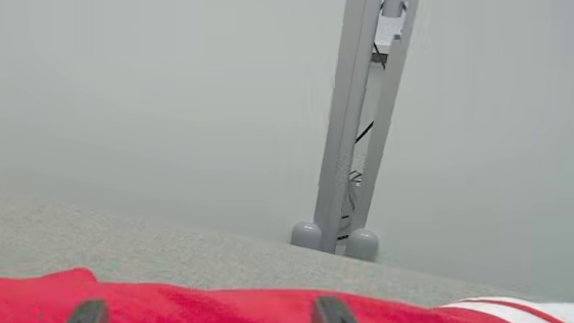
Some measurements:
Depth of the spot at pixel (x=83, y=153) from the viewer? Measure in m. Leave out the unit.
0.698

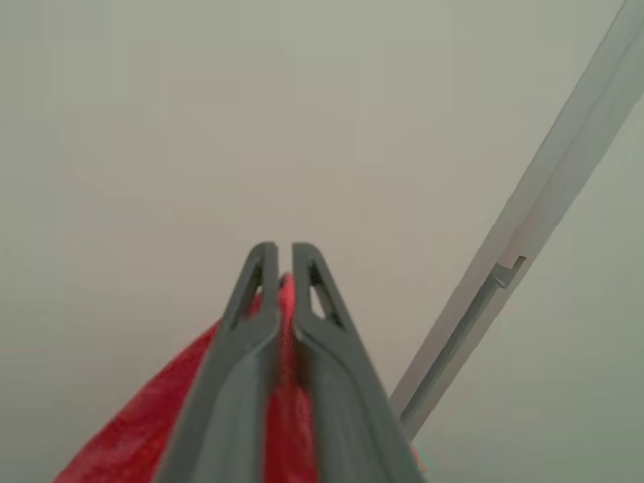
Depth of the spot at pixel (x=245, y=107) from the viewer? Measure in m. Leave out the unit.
0.277

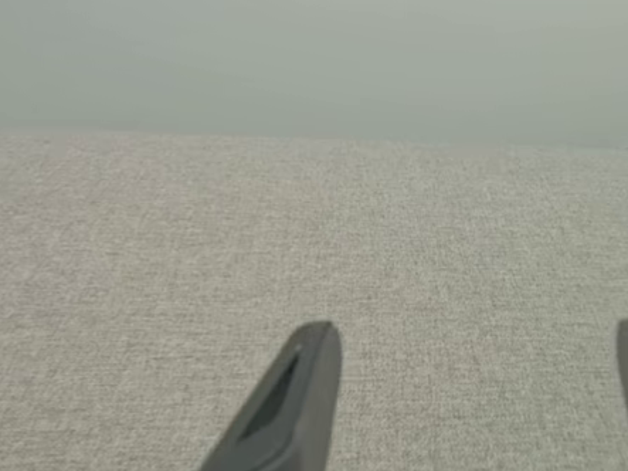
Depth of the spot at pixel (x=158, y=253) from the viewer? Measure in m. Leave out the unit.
0.276

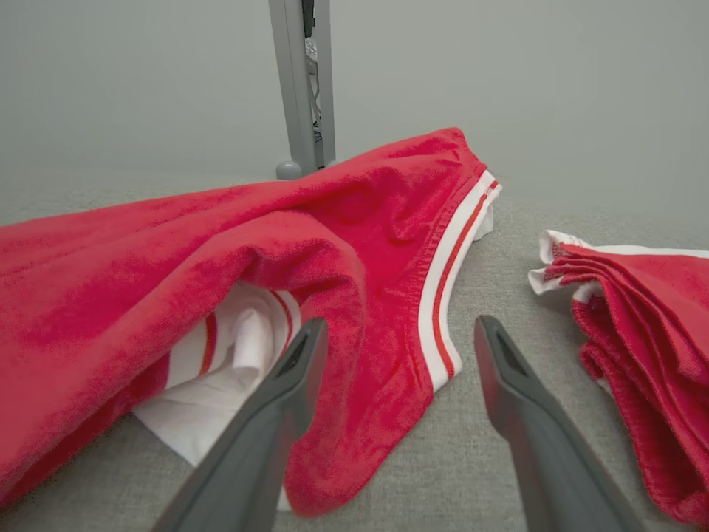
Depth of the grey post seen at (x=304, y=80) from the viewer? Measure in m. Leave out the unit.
0.493

